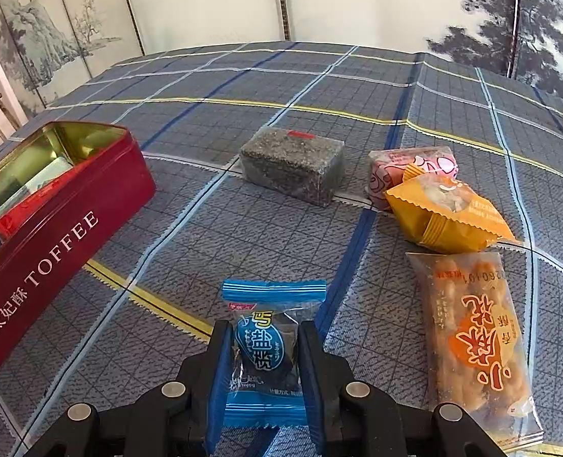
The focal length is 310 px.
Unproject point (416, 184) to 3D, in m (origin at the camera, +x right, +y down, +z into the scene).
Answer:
(0.061, -0.021, 0.132)

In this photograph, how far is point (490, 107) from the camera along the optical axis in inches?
10.87

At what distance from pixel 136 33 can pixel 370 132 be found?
36.26 inches

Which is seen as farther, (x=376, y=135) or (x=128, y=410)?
(x=376, y=135)

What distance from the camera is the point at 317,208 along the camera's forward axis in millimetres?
183

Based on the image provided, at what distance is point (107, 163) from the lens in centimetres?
16.7

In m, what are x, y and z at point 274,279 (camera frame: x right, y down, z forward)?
(-0.003, 0.024, 0.151)

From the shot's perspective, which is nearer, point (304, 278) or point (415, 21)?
point (304, 278)

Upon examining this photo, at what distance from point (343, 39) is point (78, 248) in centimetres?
65.7

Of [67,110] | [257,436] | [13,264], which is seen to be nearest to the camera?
[257,436]

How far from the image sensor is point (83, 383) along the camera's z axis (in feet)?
0.38

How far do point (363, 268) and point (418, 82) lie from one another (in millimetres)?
280

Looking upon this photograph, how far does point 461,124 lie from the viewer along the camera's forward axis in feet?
0.80

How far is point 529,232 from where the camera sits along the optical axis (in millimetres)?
152

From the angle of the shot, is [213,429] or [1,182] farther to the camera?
[1,182]

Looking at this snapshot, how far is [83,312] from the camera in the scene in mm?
145

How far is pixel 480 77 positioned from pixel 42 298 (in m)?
0.55

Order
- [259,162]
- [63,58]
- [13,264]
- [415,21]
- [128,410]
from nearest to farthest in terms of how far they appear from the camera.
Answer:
[128,410] → [13,264] → [259,162] → [415,21] → [63,58]

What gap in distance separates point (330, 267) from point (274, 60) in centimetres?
37.7

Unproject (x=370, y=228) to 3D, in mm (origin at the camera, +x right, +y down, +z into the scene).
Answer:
(49, 0, 167)

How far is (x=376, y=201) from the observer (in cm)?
17.5

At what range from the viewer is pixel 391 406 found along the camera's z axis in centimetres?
6.8

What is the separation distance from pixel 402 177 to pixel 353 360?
3.74 inches
